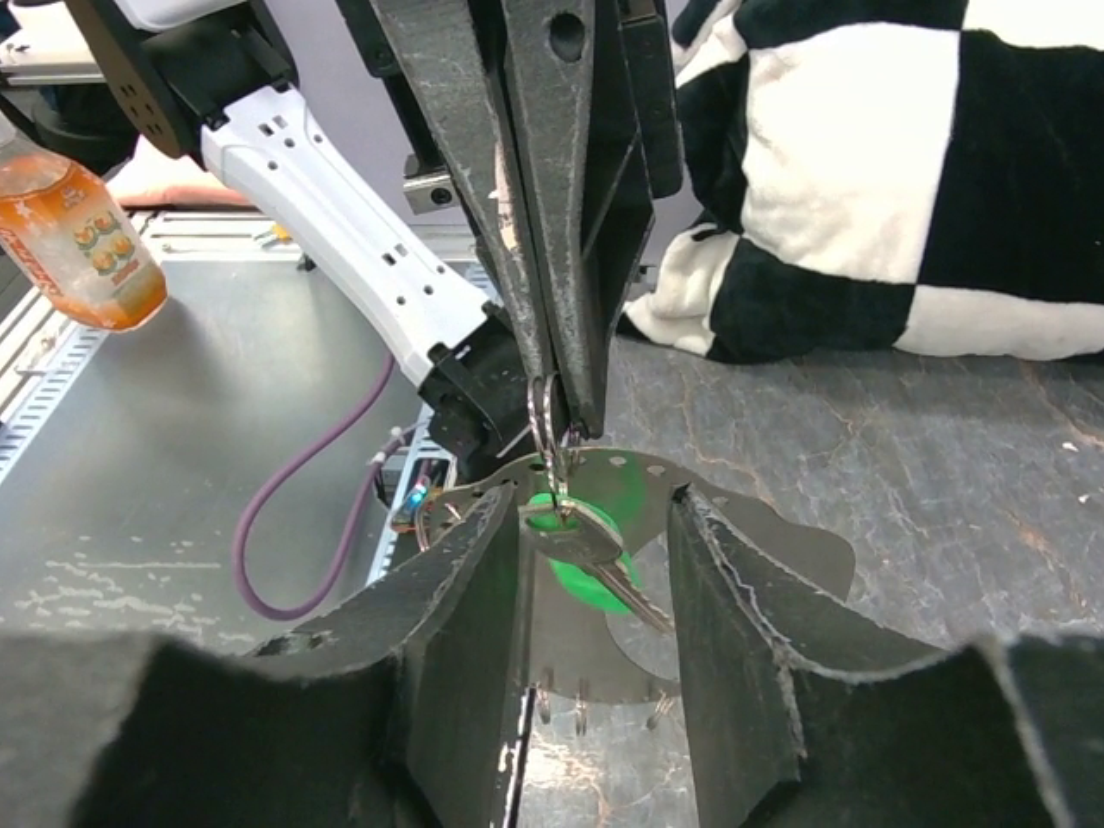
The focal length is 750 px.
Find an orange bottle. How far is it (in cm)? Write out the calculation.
Location: (54, 225)
Opposite edges: (11, 256), (101, 181)
Size in the image = sqrt((101 - 11)**2 + (256 - 181)**2) = 117 px
Physical size ~ 10.2 cm
Distance = focal length * physical size / size in the image = 750 * 10.2 / 117 = 65.4 cm
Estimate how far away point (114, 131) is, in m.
1.313
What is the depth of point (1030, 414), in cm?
58.1
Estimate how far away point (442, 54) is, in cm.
14.9
